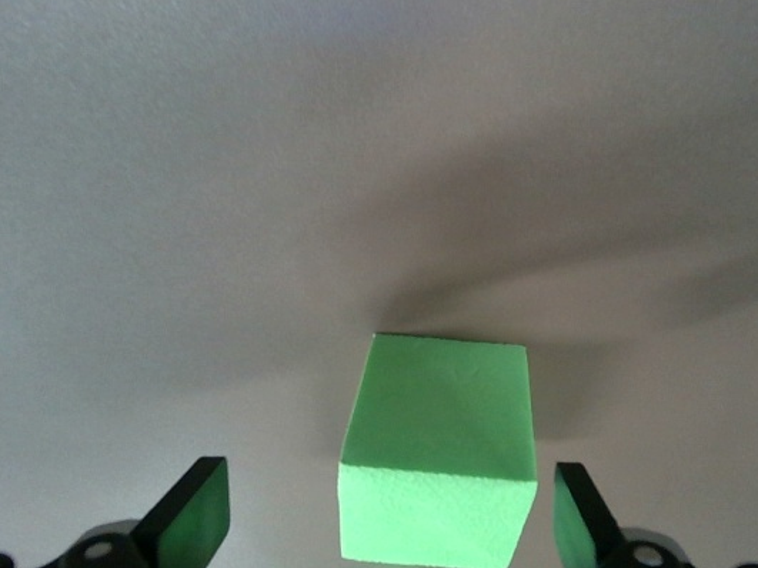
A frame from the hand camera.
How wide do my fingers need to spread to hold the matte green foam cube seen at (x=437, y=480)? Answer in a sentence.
The matte green foam cube seen at (x=437, y=480) is roughly 5.9 cm across.
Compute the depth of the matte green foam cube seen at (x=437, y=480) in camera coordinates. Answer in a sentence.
The distance from the camera to the matte green foam cube seen at (x=437, y=480) is 16.7 cm.
